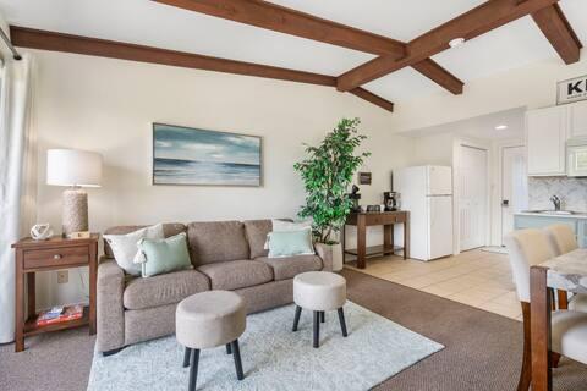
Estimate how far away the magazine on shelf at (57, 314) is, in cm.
237.7
